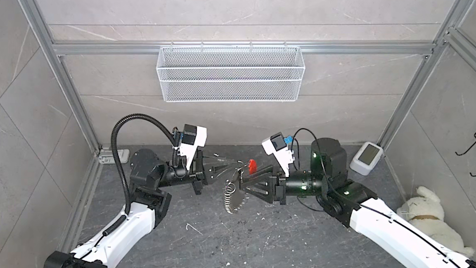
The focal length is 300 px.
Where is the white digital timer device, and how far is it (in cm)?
(363, 162), 112.7 cm
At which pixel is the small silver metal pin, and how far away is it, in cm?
(188, 224), 100.2 cm
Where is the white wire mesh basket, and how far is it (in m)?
(182, 77), 0.963 m
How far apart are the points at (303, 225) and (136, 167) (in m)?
0.626
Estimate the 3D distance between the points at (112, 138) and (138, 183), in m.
0.097
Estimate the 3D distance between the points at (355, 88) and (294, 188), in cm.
61.7
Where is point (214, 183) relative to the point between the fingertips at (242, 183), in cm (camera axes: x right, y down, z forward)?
-6.3, 0.0, -2.0
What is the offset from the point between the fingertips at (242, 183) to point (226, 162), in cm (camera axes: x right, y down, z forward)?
-3.7, -4.7, -4.7
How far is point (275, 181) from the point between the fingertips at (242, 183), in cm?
9.2
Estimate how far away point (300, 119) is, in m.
1.179
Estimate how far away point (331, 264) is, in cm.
91.8
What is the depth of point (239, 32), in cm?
91.6
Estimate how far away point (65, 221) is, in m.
1.065
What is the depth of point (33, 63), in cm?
85.5
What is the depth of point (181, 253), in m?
0.940
